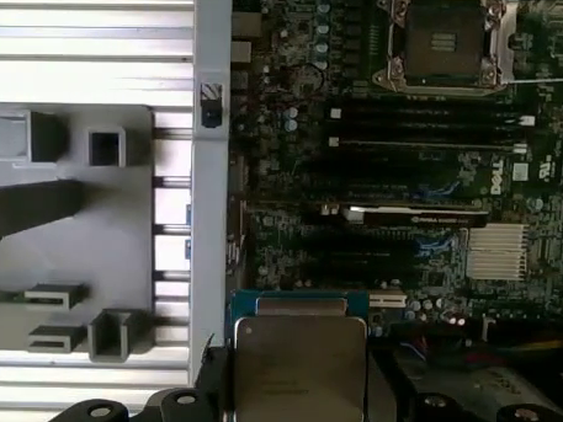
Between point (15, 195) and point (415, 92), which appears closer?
point (15, 195)

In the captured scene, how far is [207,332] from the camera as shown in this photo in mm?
233

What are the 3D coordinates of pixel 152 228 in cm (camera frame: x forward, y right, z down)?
(39.8, -10.7, 1.4)

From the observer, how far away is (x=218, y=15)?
21.8 centimetres

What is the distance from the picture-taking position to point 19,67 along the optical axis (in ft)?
1.255

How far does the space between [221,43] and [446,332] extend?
0.287 meters

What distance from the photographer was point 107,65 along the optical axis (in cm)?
38.5

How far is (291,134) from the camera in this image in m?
0.373

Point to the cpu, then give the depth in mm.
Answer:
(301, 373), 156 mm

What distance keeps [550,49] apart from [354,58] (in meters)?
0.151

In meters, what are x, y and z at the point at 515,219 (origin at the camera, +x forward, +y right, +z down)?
(0.389, 0.184, 0.007)

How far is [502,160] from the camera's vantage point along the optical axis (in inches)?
15.11

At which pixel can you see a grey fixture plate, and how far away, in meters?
(14, 223), 0.286 meters

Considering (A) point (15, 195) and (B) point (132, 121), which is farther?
(B) point (132, 121)

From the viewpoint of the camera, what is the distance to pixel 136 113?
1.265ft

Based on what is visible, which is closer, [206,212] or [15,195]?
[206,212]

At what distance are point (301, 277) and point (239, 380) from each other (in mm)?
231

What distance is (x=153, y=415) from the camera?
0.360ft

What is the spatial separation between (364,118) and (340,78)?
0.035 metres
